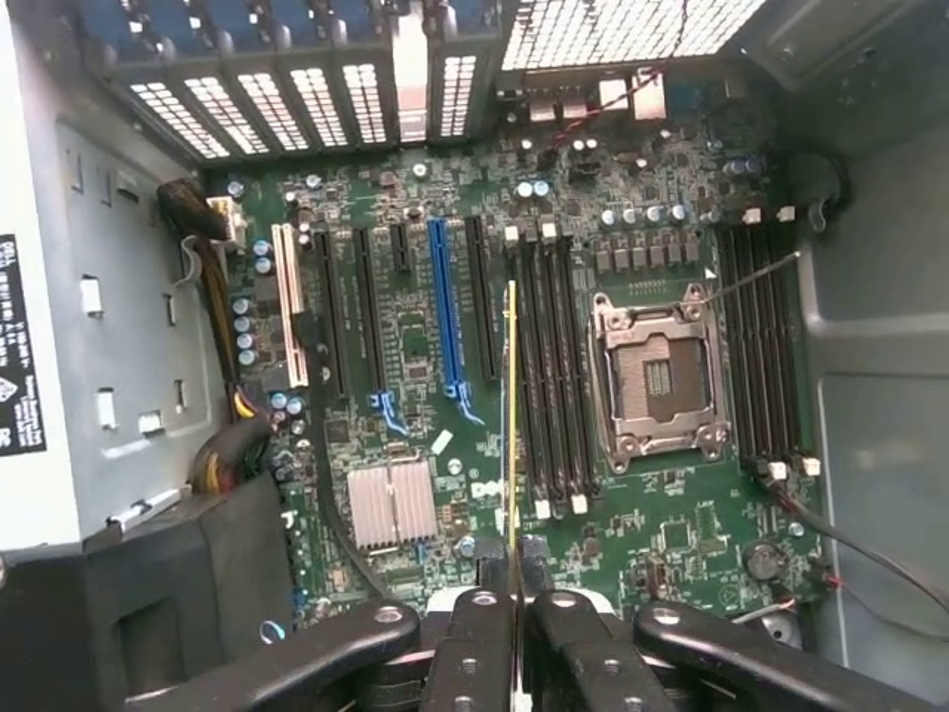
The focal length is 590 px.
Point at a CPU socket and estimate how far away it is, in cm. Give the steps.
Location: (654, 355)
Edges: (648, 307), (666, 451)
Size in pixels = √((666 - 648)² + (451 - 307)²) = 145 px
Actual size ≈ 8.2 cm
Distance from the camera = focal length · actual size / size in pixels = 590 · 8.2 / 145 = 33.4 cm
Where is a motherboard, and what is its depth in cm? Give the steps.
Location: (611, 218)
Edges: (269, 403), (801, 345)
Size in pixels = √((801 - 269)² + (403 - 345)²) = 535 px
Actual size ≈ 30.4 cm
Distance from the camera = focal length · actual size / size in pixels = 590 · 30.4 / 535 = 33.5 cm
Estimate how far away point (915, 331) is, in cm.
26.8
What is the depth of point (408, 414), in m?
0.32
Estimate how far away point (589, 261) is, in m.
0.33
